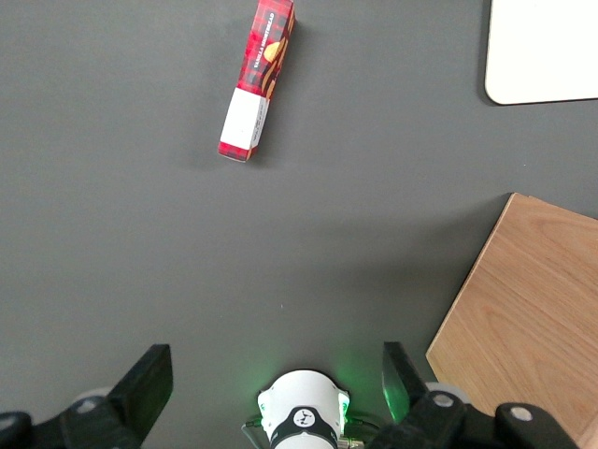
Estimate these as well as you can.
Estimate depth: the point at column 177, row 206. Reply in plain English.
I'd say 62.5 cm.
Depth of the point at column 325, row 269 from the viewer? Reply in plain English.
The point at column 325, row 269 sits about 66.5 cm away.
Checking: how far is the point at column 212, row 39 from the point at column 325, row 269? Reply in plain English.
Roughly 42.0 cm in a straight line.
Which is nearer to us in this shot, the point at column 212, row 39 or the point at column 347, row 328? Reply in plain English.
the point at column 212, row 39
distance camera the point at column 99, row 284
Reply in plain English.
Maybe 67.2 cm.
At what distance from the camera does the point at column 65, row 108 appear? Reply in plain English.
It's 57.3 cm away.
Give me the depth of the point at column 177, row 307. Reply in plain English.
That's 68.8 cm.
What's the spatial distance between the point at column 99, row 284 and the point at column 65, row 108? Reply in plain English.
Just about 31.1 cm.
